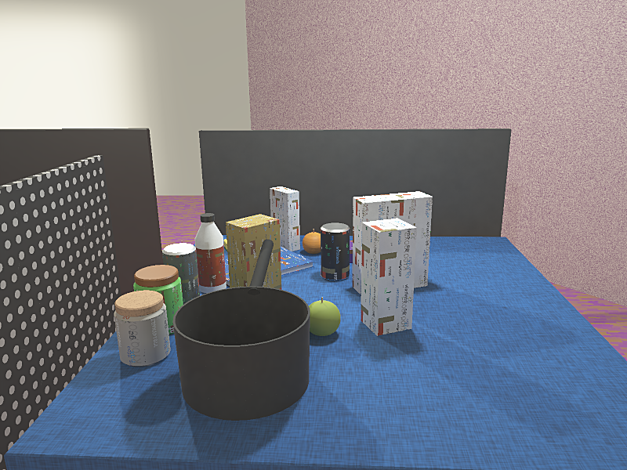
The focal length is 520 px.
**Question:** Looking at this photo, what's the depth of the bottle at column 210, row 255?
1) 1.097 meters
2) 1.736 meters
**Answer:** 1

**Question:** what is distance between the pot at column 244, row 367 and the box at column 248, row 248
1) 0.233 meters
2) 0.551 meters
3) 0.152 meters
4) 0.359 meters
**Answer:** 4

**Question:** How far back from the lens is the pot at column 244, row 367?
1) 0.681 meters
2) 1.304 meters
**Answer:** 1

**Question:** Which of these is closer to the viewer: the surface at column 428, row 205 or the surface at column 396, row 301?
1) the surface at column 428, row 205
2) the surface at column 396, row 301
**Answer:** 2

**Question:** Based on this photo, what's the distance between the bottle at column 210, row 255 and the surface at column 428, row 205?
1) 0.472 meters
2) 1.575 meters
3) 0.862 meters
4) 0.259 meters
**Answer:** 1

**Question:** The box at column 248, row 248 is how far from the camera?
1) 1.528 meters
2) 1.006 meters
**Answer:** 2

